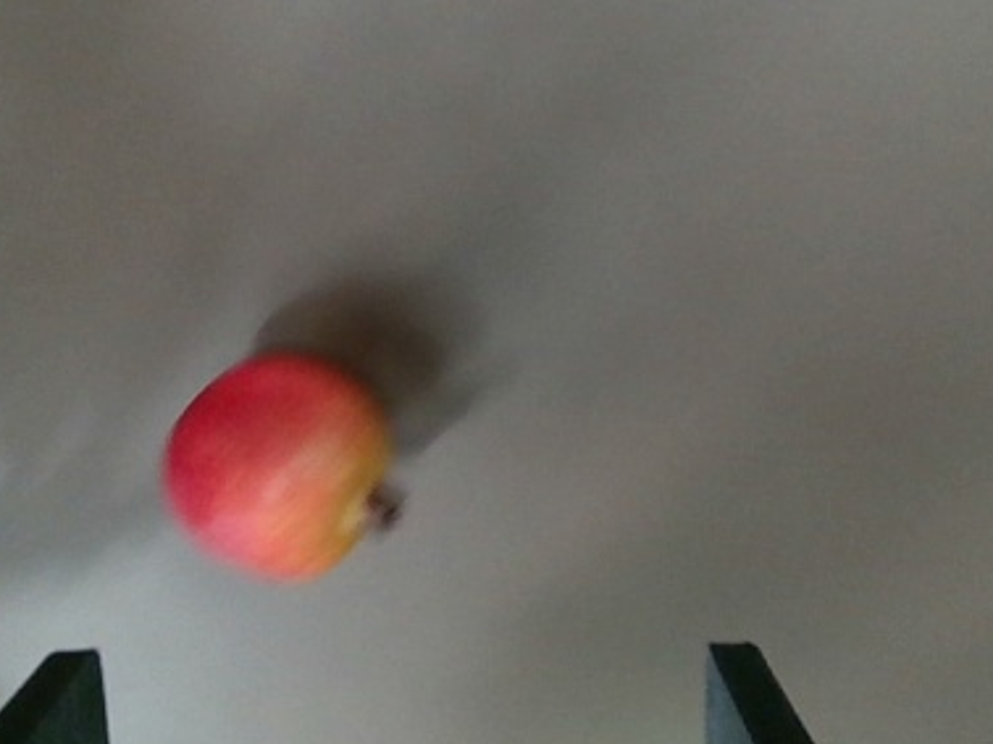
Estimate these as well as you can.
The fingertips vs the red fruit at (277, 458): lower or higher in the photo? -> lower
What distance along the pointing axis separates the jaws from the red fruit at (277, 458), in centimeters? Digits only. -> 17.5
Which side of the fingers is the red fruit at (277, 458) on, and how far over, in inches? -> 2.1 left
